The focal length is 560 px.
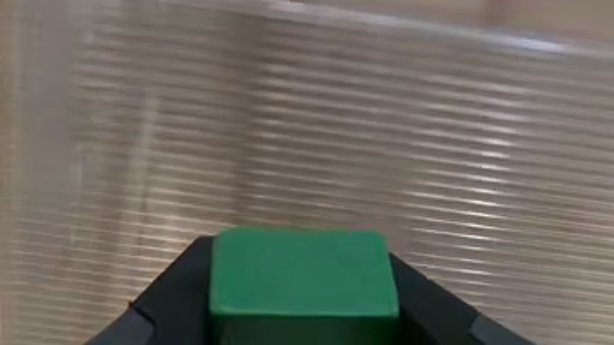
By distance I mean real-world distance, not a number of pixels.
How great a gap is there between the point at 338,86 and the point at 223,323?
0.310ft

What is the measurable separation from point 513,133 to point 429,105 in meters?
0.025

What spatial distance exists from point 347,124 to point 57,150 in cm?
8.2

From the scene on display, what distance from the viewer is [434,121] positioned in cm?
15.9

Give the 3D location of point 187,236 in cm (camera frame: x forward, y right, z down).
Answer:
(16.0, -3.5, 1.9)

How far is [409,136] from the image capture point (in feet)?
0.522

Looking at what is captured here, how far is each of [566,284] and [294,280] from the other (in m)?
0.131

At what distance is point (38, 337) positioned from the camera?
168 millimetres

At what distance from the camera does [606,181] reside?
0.168 meters

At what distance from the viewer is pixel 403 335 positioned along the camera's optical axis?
7.5cm

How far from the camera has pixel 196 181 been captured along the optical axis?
0.156 m

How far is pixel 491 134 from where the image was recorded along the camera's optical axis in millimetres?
161

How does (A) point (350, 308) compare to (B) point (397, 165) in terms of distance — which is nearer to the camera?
(A) point (350, 308)

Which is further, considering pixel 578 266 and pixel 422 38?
pixel 578 266

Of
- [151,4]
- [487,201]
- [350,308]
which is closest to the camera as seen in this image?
[350,308]

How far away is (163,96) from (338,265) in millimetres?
91

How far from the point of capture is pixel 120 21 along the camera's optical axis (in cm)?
14.4

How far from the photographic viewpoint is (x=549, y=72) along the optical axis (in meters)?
0.159

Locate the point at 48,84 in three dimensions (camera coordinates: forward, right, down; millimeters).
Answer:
(146, -72, -24)

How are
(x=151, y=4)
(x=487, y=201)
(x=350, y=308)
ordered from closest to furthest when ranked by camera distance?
(x=350, y=308), (x=151, y=4), (x=487, y=201)

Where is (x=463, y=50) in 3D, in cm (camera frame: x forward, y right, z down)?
(15.5, 4.2, -3.3)

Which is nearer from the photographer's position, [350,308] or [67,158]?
[350,308]
